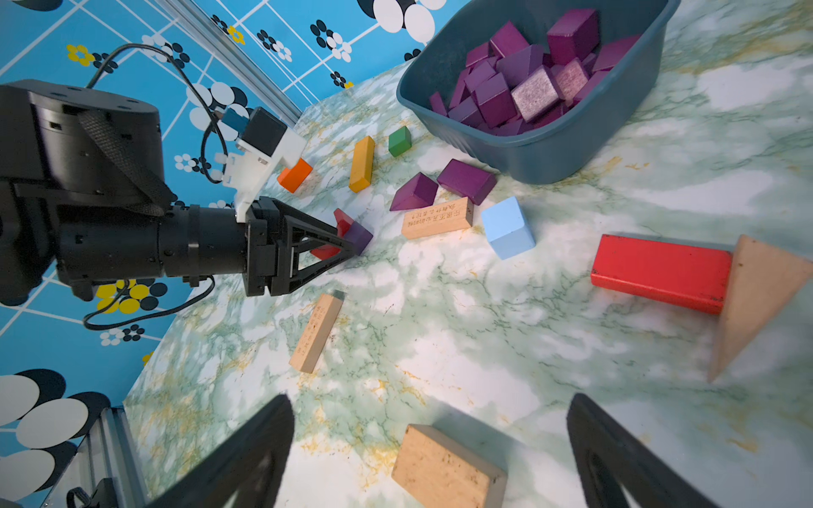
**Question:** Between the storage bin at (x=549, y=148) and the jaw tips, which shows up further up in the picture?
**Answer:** the storage bin at (x=549, y=148)

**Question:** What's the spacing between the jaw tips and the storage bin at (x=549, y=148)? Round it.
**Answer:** 18 cm

